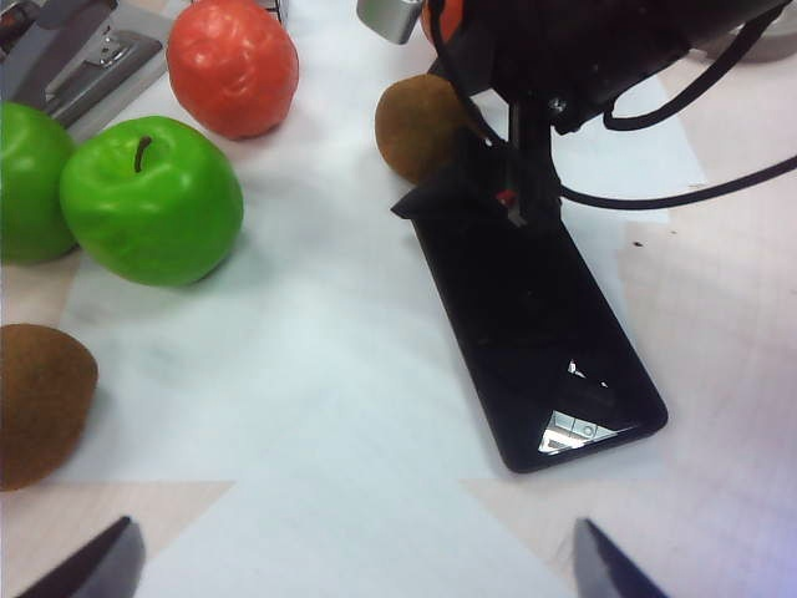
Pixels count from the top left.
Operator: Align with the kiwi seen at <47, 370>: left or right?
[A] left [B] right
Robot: A
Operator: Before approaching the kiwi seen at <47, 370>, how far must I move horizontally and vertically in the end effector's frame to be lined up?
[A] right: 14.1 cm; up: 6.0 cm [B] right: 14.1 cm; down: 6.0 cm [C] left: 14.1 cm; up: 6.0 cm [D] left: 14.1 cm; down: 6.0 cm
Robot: D
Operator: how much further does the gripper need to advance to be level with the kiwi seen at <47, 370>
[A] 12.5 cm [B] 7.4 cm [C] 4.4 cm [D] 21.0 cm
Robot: A
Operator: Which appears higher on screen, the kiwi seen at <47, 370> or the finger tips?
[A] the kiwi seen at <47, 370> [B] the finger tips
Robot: A
